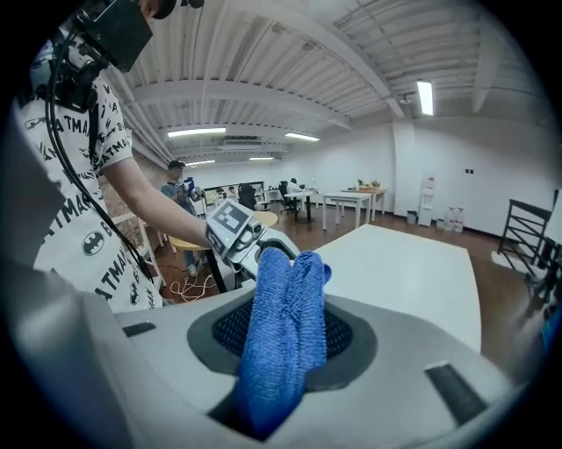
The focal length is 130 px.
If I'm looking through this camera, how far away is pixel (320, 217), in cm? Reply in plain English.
In camera coordinates, pixel (320, 217) has a depth of 379.7 cm.
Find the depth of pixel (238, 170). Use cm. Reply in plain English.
In camera coordinates, pixel (238, 170) has a depth of 549.3 cm.
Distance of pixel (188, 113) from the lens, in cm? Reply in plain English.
The distance between the lens and pixel (188, 113) is 198.5 cm.
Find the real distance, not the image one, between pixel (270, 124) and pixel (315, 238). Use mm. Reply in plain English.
The actual distance between pixel (270, 124) and pixel (315, 238) is close to 3563 mm.
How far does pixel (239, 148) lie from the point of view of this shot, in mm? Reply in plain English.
Measured from the camera, pixel (239, 148) is 4262 mm away.
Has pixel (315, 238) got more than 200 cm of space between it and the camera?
yes
